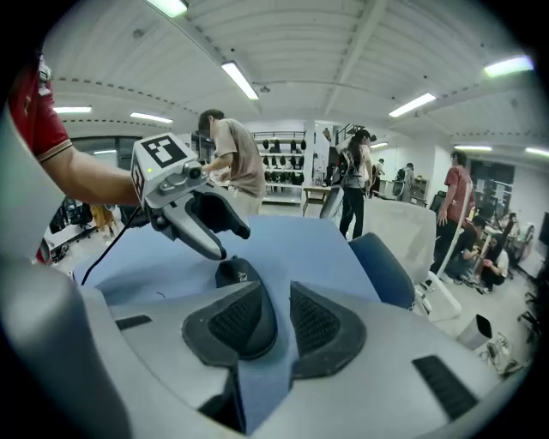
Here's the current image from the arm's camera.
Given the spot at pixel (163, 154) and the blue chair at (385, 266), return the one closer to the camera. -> Pretty sure it's the spot at pixel (163, 154).
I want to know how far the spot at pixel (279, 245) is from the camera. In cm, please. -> 36.7 cm or so.
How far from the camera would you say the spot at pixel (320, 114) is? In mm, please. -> It's about 3073 mm away.
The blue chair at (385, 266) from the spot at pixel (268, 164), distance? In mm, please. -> Straight line: 3556 mm.
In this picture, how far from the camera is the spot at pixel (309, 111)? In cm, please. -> Roughly 311.0 cm from the viewpoint.
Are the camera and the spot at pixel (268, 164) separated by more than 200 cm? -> yes
